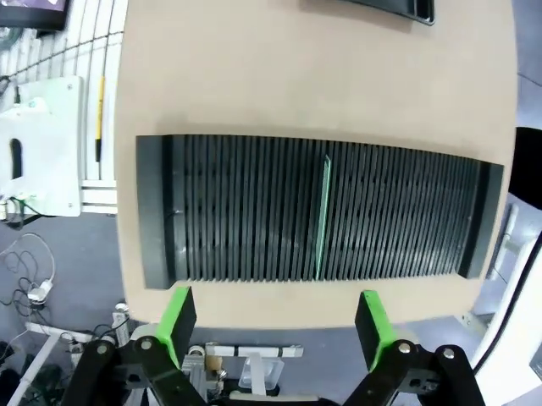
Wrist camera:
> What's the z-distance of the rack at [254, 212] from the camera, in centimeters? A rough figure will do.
35 cm
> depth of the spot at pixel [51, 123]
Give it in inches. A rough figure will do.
16 in
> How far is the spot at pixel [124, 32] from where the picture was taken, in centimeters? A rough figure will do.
29 cm
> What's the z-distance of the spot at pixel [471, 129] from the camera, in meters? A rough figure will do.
0.37 m
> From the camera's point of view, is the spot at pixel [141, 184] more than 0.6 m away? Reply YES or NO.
NO
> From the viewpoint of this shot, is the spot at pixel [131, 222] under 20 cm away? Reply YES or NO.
NO
